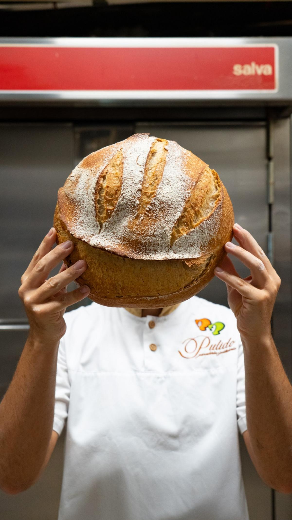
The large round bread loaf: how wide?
About 27.2 centimeters

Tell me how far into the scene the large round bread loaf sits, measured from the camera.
About 78.3 centimeters

